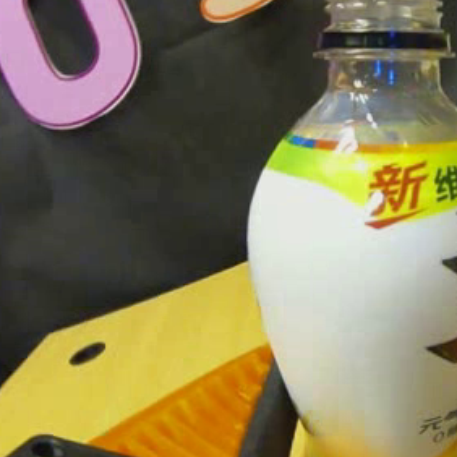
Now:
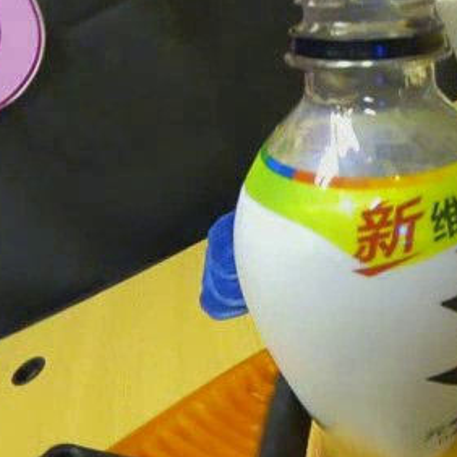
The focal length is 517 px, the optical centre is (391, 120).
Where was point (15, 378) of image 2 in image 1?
[73, 360]
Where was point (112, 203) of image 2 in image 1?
[189, 212]
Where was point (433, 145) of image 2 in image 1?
moved
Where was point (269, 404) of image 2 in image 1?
on the gripper
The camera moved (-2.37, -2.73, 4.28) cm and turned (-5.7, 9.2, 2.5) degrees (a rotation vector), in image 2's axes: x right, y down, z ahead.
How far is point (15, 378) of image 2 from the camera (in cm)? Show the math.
Same point in image 1: (73, 360)
Lens distortion: too large to triangulate
Estimated depth ≈ 39.6 cm
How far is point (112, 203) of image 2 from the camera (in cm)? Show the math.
Same point in image 1: (189, 212)
Lens distortion: too large to triangulate
Estimated depth ≈ 60.9 cm
